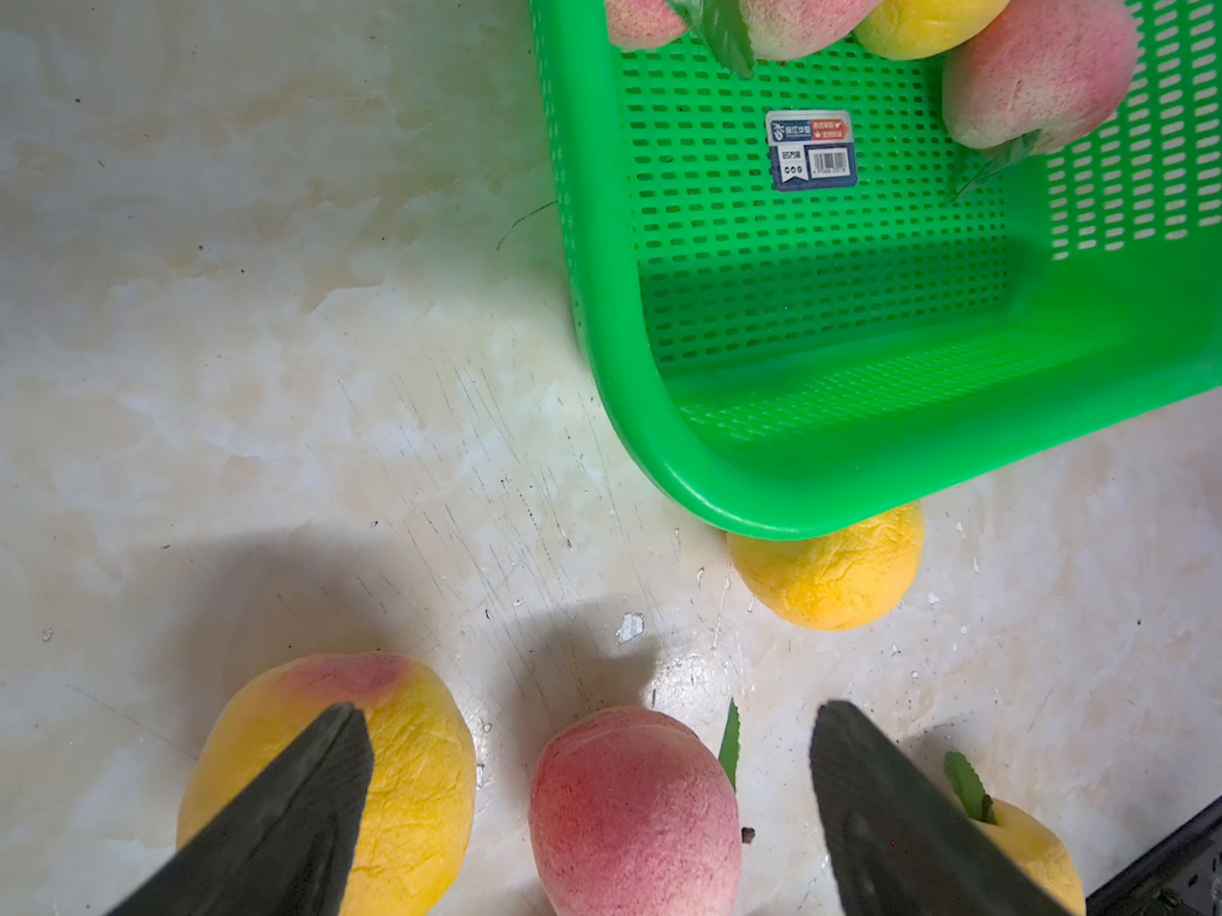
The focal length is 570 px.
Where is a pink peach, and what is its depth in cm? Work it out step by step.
Location: (634, 828)
Endpoints: (530, 826), (740, 826)
Apparent size = 740 − 530 = 210 px
True size ≈ 7.1 cm
Distance = focal length × true size ÷ apparent size = 570 × 7.1 ÷ 210 = 19.3 cm
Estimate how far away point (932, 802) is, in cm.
7.1
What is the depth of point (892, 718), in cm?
31.7
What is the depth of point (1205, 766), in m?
0.466
